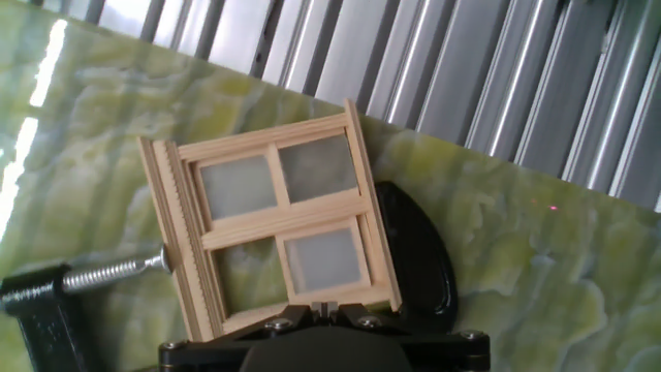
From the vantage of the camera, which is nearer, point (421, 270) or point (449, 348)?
point (449, 348)

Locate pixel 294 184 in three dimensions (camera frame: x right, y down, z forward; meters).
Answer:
(-0.028, 0.002, 0.334)

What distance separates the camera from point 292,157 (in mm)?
332

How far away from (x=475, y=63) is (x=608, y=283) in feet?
0.635

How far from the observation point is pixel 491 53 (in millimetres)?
344

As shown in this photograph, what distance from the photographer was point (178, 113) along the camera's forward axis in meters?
0.332

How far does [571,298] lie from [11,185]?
414 millimetres

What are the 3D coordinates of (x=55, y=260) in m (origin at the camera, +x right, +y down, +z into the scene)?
(-0.197, 0.056, 0.333)

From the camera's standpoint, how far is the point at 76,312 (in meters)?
0.319

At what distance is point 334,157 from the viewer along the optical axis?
1.094 ft

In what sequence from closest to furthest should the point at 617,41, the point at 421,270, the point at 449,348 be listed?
the point at 449,348, the point at 421,270, the point at 617,41

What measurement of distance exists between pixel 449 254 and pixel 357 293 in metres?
0.076

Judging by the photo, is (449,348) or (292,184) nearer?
(449,348)

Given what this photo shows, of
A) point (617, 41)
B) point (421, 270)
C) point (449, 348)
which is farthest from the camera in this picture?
point (617, 41)

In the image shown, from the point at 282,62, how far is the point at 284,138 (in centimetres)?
6.0

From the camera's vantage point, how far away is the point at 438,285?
329mm

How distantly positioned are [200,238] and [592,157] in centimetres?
29.2

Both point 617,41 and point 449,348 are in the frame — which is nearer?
point 449,348

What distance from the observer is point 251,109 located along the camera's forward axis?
13.18 inches

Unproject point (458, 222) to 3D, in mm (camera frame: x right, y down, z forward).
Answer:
(92, 30, 345)

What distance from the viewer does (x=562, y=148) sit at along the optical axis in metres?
0.349

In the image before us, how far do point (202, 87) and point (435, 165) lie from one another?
6.96 inches

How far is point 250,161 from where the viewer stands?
32.8cm
